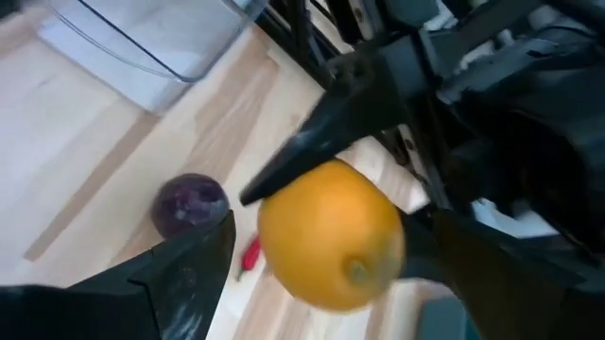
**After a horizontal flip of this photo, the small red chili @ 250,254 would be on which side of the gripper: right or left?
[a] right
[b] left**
a

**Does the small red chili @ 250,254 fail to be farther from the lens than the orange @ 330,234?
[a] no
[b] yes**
a

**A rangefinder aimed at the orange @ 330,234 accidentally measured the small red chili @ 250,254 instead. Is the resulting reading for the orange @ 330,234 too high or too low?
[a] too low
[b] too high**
b

